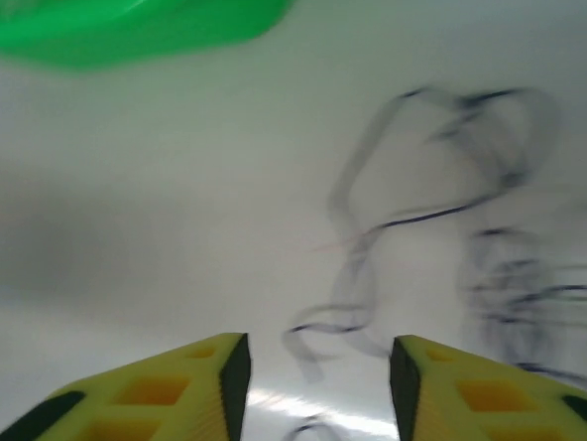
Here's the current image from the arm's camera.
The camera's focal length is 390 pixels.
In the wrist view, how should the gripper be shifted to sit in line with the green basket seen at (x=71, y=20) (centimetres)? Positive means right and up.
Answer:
[-10.1, 7.2]
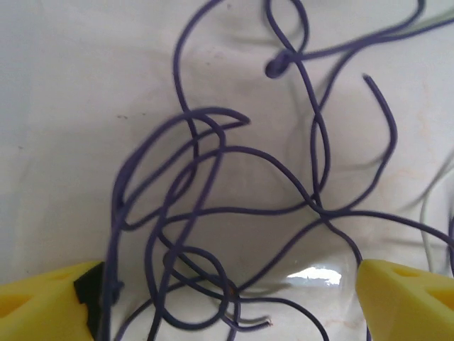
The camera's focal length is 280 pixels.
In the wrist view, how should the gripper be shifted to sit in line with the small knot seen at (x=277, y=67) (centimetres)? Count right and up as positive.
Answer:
[1.4, 6.3]
